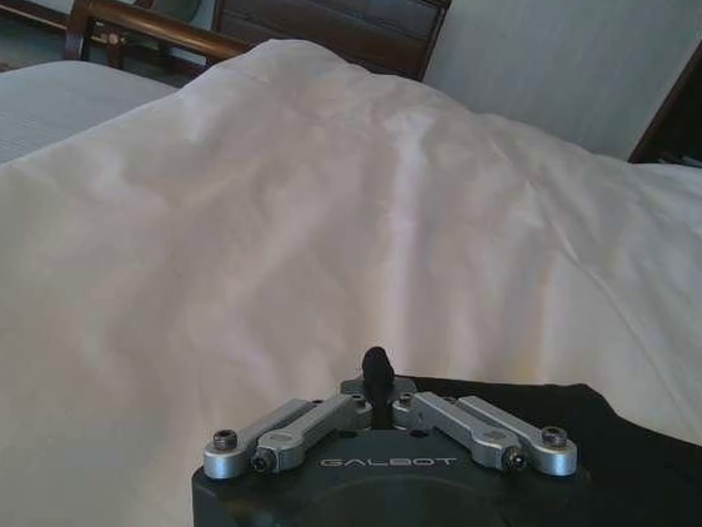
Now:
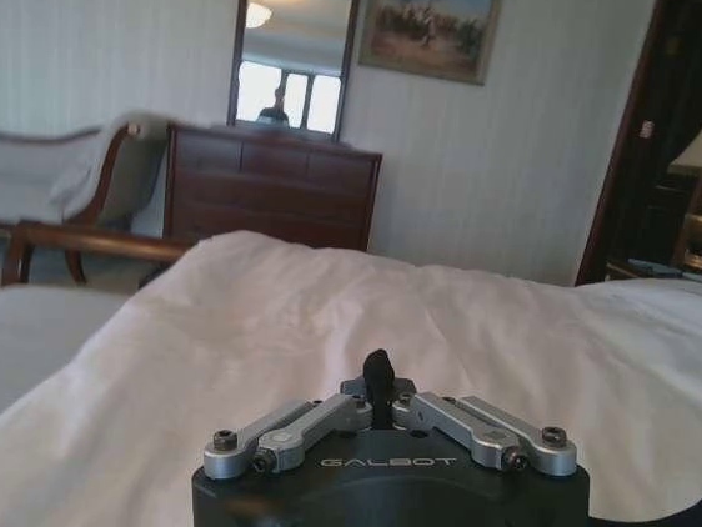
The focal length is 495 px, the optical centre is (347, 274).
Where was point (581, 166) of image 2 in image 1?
[660, 54]
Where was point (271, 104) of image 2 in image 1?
out of view
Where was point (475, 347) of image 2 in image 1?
[535, 174]
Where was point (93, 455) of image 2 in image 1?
[214, 149]
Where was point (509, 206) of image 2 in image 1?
[569, 87]
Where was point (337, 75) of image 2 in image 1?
out of view
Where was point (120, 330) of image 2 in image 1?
[213, 80]
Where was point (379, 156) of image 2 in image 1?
[446, 2]
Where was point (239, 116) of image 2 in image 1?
out of view
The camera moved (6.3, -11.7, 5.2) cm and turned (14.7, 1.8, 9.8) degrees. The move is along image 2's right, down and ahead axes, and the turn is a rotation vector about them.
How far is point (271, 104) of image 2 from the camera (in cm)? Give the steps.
Match in image 1: out of view, so can't triangulate
Estimated depth ≈ 306.3 cm
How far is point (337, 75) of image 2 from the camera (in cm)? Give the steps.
Match in image 1: out of view, so can't triangulate
Estimated depth ≈ 304.4 cm
